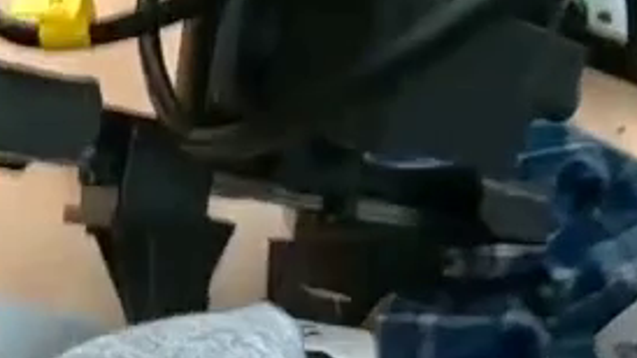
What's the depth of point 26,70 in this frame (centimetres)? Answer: 15.7 cm
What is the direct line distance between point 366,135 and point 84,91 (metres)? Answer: 0.067 m
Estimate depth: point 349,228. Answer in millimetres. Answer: 214 mm
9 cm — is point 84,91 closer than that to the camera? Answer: No
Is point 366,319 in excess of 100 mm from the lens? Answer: Yes
